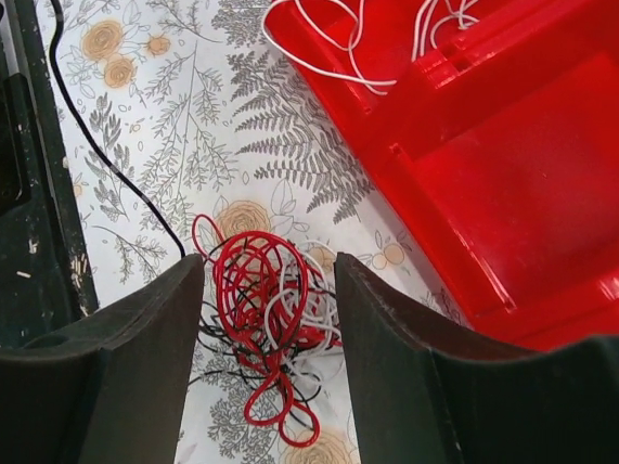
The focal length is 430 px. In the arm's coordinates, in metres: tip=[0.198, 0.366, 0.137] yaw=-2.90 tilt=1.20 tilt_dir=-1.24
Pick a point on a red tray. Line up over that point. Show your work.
Red tray: pixel (490, 146)
Going straight down, the gripper lands at: (314, 299)
Gap right in the image ≈ 0.112 m
Gap up in the image ≈ 0.089 m
Image right, in the arm's axes = (cos(yaw), sin(yaw)) = (cos(-2.90), sin(-2.90)) = (-0.971, -0.239)
Image up, in the arm's axes = (-sin(yaw), cos(yaw)) = (0.239, -0.971)
Move = gap right · image right + gap up · image up = 0.112 · (-0.971, -0.239) + 0.089 · (0.239, -0.971) = (-0.087, -0.113) m
Goal = tip + move = (0.198, 0.366) + (-0.087, -0.113) = (0.111, 0.253) m
Distance to move = √((-0.087)² + (-0.113)²) = 0.143 m
Lined up already (within 0.02 m)? 0.143 ≥ 0.02, so no
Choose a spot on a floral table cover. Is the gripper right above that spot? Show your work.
Floral table cover: pixel (208, 119)
Going straight down, the gripper lands at: (314, 299)
Gap right in the image ≈ -0.074 m
Gap up in the image ≈ 0.133 m
Image right, in the arm's axes = (cos(yaw), sin(yaw)) = (cos(-2.90), sin(-2.90)) = (-0.971, -0.239)
Image up, in the arm's axes = (-sin(yaw), cos(yaw)) = (0.239, -0.971)
Move = gap right · image right + gap up · image up = -0.074 · (-0.971, -0.239) + 0.133 · (0.239, -0.971) = (0.104, -0.111) m
Goal = tip + move = (0.198, 0.366) + (0.104, -0.111) = (0.302, 0.255) m
Distance to move = √(0.104² + (-0.111)²) = 0.152 m
Lined up (within 0.02 m)? 0.152 ≥ 0.02, so no
